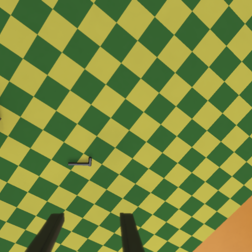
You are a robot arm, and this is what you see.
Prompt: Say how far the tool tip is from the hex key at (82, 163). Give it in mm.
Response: ~194 millimetres

